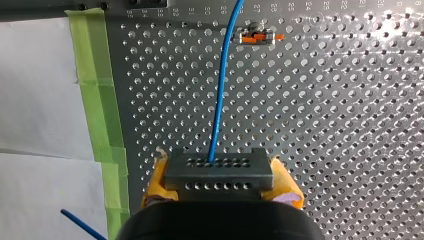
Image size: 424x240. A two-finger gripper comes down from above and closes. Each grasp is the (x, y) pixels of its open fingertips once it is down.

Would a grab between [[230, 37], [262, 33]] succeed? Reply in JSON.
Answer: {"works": false, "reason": "finger_hits_object"}

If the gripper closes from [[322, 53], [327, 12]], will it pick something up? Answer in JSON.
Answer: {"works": false, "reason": "misses"}

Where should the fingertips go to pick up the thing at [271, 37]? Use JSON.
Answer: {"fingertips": [[259, 55], [260, 15]]}

